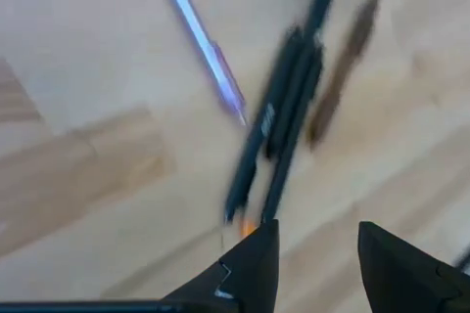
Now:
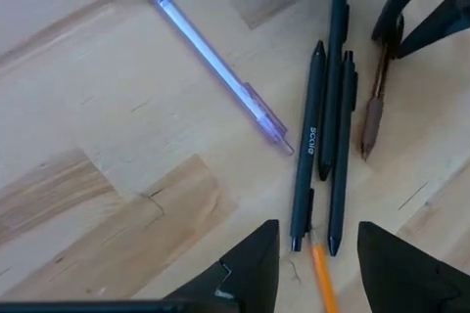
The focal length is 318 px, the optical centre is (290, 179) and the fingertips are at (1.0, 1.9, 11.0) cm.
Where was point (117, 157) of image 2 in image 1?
[51, 85]
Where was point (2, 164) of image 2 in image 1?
out of view
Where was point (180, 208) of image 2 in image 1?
[115, 157]
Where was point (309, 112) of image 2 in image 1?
[272, 91]
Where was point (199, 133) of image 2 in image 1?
[152, 82]
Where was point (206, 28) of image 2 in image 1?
out of view
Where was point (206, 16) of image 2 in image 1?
out of view
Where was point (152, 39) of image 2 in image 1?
out of view
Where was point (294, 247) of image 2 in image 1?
[226, 220]
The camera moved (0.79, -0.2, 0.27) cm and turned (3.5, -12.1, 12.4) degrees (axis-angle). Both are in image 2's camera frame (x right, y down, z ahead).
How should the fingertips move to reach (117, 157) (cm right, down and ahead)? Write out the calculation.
Same point in image 1: (51, 85)
Lens distortion: small, but the parallax is too slight for a reliable depth
Depth ≈ 18.3 cm
Right of the camera = (x - centre x) · depth / focal length = (117 - 290) · 18.3 / 318 = -10.0 cm
Down from the camera = (y - centre y) · depth / focal length = (157 - 179) · 18.3 / 318 = -1.3 cm
Offset = (right, down, depth) - fingertips = (-10.0, -1.3, 18.3) - (1.0, 1.9, 11.0) = (-11.0, -3.2, 7.3) cm
Would closing now pinch that exact spot? no
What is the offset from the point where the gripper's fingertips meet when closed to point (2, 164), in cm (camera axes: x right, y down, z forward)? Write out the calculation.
Same point in image 1: out of view, so can't triangulate
Depth ≈ 16.6 cm
Right of the camera ≈ -15.3 cm
Down from the camera ≈ -0.8 cm
Offset = (right, down, depth) - fingertips = (-15.3, -0.8, 16.6) - (1.0, 1.9, 11.0) = (-16.3, -2.7, 5.6) cm
Would closing now pinch that exact spot? no
